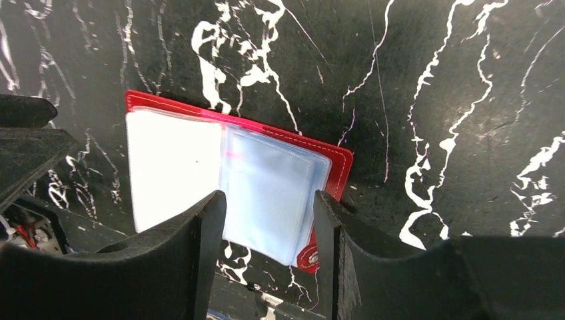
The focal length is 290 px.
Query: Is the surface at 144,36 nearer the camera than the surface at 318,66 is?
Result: no
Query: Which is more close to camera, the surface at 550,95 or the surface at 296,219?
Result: the surface at 550,95
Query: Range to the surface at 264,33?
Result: 156 mm
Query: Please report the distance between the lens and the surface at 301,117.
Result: 171 mm
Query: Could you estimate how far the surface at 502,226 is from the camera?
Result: 158 mm
